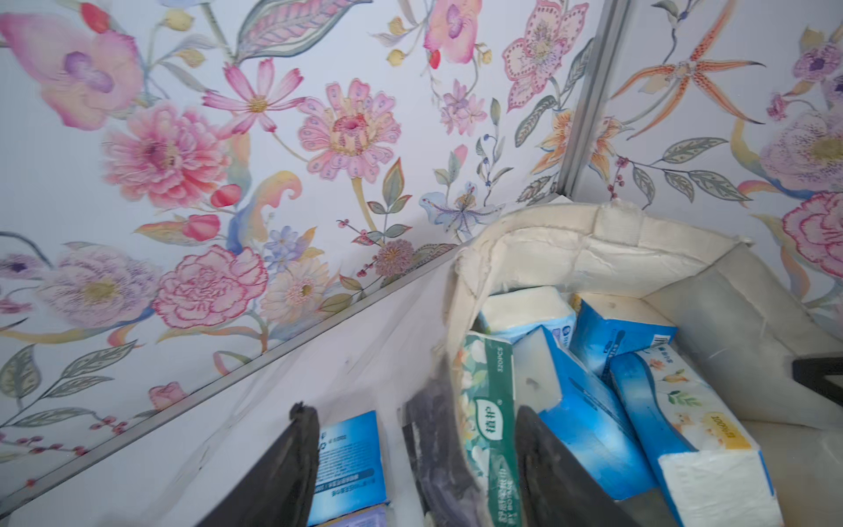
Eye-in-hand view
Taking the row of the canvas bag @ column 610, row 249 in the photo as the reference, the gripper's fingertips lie below it.
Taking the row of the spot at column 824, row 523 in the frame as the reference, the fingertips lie above it.
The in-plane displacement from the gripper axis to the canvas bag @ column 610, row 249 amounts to 186 millimeters right and 35 millimeters down.
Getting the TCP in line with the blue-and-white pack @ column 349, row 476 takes 80 millimeters left and 284 millimeters down.
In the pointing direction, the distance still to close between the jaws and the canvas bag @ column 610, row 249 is 194 millimeters.
